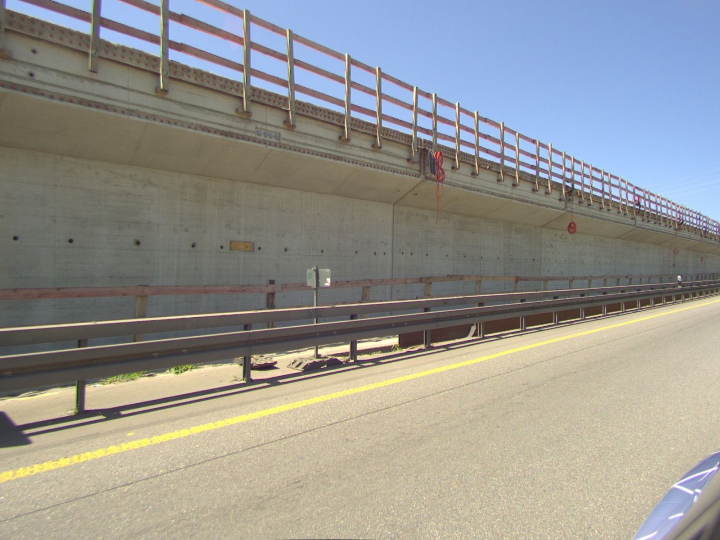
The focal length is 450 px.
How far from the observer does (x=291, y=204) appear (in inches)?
421

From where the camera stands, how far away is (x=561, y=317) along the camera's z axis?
13.0 m

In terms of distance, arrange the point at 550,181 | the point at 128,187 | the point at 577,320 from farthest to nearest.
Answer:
the point at 550,181 > the point at 577,320 > the point at 128,187

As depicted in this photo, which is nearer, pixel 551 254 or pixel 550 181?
pixel 550 181

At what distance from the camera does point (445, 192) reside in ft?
45.8

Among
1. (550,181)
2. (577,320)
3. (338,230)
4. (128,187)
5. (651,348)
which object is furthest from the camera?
(550,181)

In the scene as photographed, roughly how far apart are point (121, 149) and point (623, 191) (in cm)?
2478

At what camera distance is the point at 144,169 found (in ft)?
27.1

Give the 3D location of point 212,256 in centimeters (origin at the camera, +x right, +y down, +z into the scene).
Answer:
(-313, -27, 926)

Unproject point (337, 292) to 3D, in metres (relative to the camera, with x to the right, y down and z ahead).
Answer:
(-0.60, 0.56, 11.71)

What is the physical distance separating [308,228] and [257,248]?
155cm

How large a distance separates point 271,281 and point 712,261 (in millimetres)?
54756

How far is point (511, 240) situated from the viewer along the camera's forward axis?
18366mm

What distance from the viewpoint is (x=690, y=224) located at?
117ft

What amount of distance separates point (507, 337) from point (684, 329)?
4.83 m

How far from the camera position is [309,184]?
10869 mm

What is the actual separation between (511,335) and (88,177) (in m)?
9.15

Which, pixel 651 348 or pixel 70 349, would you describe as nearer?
pixel 70 349

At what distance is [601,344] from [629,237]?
77.4 ft

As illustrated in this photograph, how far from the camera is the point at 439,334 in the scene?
1005 cm

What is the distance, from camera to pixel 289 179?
34.0 feet

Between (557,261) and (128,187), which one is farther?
(557,261)

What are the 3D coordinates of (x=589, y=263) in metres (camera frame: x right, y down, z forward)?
(11.80, -0.32, 24.02)
